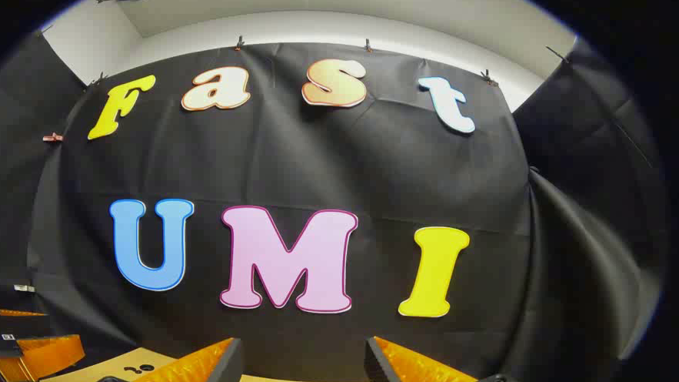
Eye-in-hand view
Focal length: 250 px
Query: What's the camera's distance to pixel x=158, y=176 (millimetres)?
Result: 588
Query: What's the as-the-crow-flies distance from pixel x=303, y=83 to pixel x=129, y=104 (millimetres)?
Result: 664
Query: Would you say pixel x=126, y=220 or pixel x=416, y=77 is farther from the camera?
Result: pixel x=416, y=77
